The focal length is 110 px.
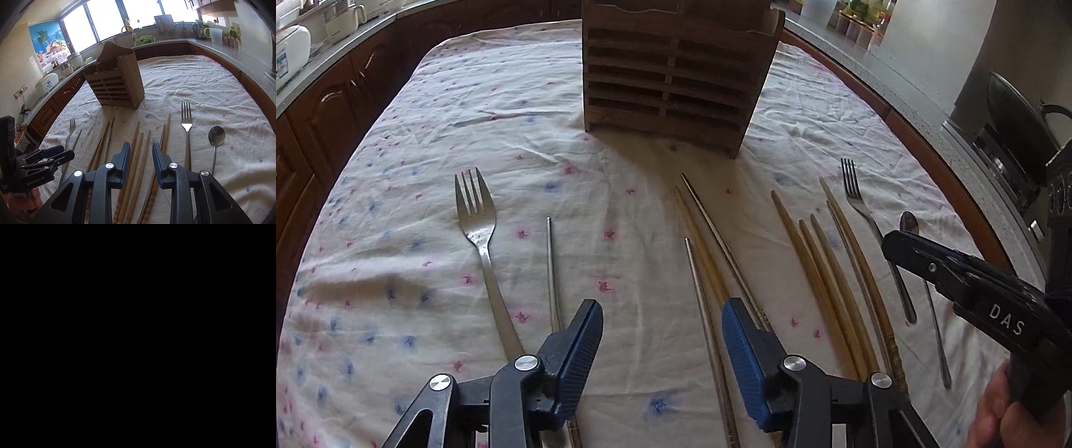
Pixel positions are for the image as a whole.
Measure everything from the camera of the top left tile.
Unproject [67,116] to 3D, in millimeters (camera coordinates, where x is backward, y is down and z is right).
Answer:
(-371, -9, -308)

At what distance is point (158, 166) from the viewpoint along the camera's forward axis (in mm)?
81

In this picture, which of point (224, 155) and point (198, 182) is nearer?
point (198, 182)

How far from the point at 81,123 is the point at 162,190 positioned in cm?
29.2

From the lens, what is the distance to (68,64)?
116.2 centimetres

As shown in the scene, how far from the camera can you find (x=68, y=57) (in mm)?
1306

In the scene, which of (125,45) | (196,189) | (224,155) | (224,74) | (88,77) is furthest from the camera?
(125,45)

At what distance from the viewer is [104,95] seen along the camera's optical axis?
0.29 m

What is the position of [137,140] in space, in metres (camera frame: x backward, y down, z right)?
(-0.206, 0.043, -0.005)

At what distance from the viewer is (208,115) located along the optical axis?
7.72 inches

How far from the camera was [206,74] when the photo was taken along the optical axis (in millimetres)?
315

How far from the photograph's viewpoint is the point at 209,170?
123mm

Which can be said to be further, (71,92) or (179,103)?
(71,92)

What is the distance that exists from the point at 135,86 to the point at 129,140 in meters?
0.13

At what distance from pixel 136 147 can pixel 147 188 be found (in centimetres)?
8.0

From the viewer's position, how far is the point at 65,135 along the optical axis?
0.28 m

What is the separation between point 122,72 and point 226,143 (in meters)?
0.25
